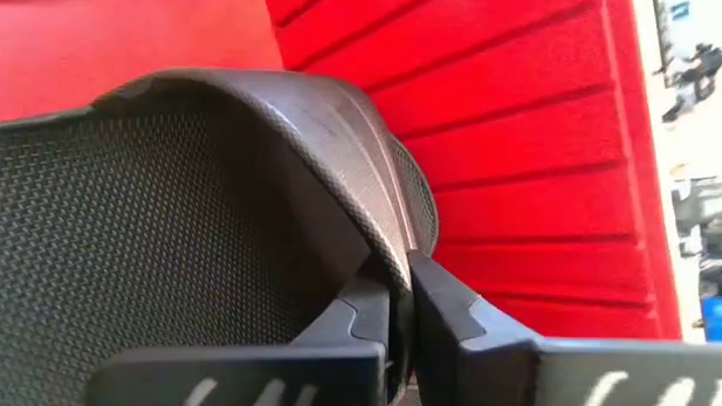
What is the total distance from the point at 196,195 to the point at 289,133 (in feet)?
0.24

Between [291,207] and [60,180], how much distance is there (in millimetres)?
78

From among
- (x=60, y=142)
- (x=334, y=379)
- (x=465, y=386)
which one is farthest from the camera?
(x=60, y=142)

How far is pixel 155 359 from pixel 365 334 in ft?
0.11

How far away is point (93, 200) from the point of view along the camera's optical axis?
0.13 meters

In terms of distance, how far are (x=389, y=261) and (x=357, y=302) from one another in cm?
1.4

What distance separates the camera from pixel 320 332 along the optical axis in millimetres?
62

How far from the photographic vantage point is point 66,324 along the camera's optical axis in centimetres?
12.5

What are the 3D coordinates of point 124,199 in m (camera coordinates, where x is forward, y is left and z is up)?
(0.133, 0.083, 0.001)

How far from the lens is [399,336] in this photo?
0.08 metres

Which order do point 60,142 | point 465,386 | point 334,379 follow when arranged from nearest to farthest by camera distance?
point 334,379 < point 465,386 < point 60,142

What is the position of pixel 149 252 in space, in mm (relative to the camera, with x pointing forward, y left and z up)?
(137, 76, -18)

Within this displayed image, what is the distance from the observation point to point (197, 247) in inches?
5.62

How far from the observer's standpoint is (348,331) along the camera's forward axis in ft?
0.20

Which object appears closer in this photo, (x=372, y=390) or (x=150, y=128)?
(x=372, y=390)

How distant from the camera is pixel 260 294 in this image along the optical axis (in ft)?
0.49

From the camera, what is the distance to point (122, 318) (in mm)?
132

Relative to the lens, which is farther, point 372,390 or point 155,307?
point 155,307

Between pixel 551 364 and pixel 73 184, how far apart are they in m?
0.15

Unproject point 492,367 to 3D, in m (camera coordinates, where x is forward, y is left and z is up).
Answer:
(0.047, -0.017, -0.021)

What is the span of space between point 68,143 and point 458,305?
13.5cm

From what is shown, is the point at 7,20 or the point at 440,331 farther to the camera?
the point at 7,20

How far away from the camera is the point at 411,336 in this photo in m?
0.09
